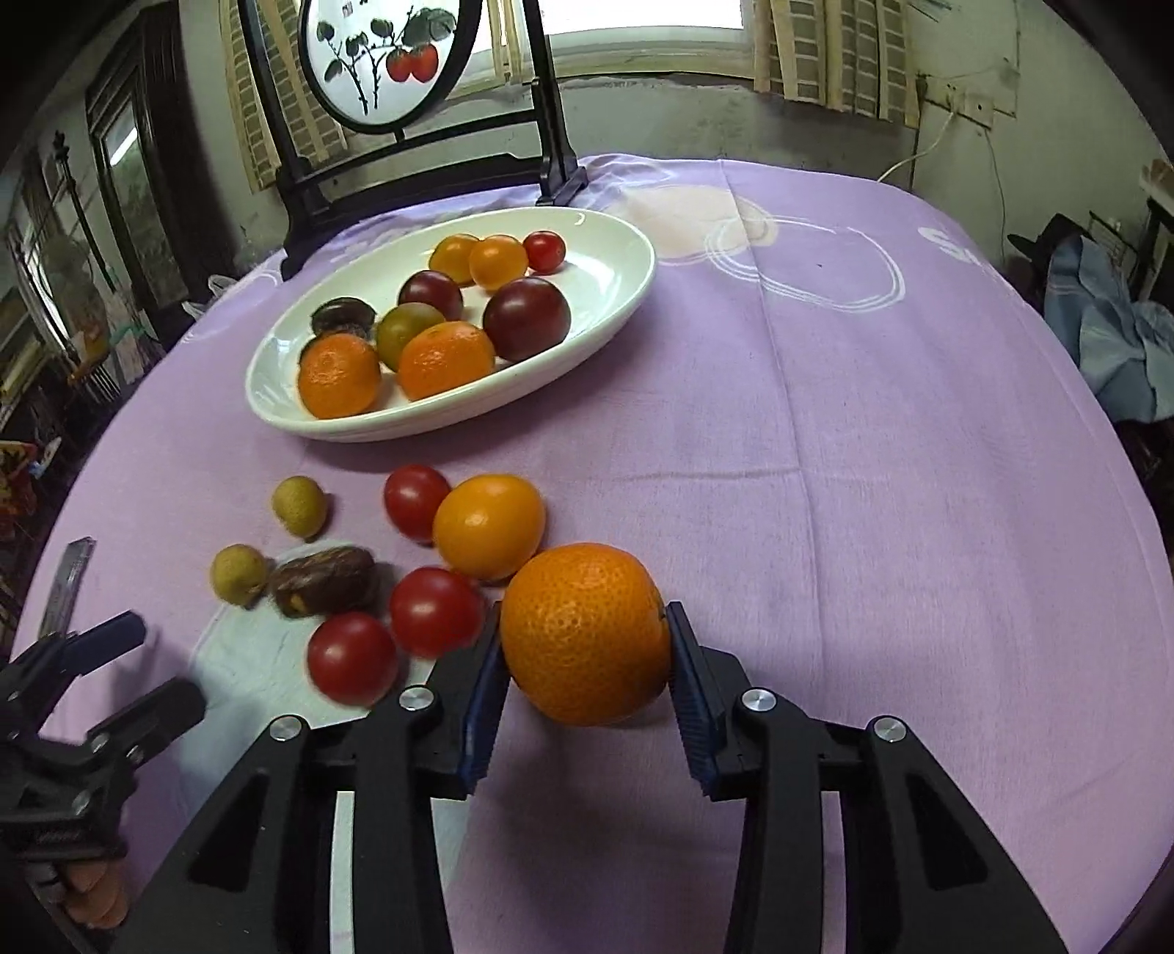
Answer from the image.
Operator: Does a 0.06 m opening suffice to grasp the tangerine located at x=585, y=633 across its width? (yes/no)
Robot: yes
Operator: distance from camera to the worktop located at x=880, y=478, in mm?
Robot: About 156 mm from the camera.
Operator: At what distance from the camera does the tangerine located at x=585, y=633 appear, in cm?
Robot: Around 9.1 cm.
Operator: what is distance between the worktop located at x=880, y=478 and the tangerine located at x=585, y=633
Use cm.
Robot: They're about 14.0 cm apart.
